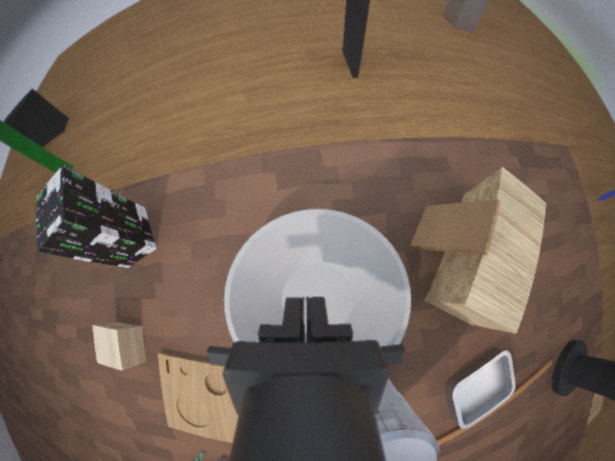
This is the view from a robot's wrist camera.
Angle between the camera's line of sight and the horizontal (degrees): 77
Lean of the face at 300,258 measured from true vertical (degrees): 40
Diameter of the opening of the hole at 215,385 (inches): 1.0
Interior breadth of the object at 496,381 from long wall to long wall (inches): 2.4
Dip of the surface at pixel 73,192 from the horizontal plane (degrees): 90
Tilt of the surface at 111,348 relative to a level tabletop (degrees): 0
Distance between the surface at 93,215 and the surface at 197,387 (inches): 7.8
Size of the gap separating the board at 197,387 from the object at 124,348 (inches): 1.0
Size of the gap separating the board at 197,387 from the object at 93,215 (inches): 4.3
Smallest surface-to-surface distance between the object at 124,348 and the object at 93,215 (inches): 2.8
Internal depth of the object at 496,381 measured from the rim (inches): 0.6
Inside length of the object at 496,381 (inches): 3.0
